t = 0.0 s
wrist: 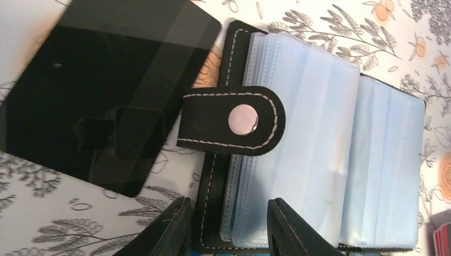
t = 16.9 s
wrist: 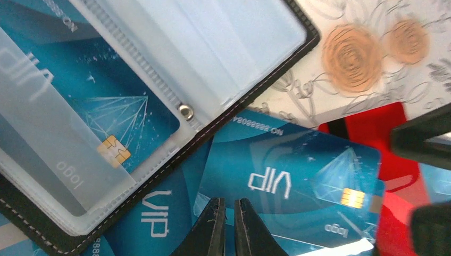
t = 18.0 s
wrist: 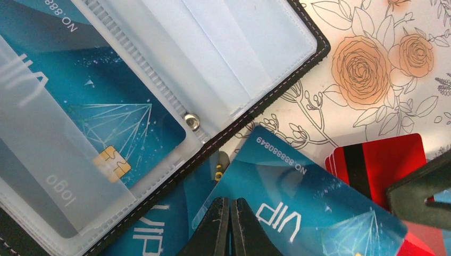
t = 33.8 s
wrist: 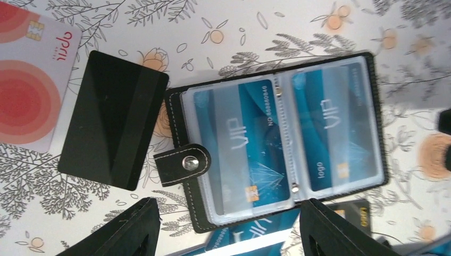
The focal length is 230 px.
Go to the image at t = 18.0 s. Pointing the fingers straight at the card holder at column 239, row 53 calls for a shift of 3 millimeters to the right and 59 millimeters up.
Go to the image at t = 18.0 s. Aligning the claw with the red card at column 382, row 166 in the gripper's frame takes 75 millimeters to the right and 6 millimeters up.
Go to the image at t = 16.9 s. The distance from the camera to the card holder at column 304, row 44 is 111 millimeters.
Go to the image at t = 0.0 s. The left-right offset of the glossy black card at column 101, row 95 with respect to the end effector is 49 millimeters to the left.
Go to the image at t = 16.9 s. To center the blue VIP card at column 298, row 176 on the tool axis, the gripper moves 32 millimeters to the right and 3 millimeters up.
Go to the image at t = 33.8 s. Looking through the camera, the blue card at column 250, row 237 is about 173 millimeters away.
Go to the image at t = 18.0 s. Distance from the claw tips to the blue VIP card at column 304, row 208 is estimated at 33 millimeters.
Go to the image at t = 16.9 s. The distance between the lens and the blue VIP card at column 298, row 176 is 111 millimeters.
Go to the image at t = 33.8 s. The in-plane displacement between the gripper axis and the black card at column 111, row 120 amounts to 81 millimeters to the left and 10 millimeters up.
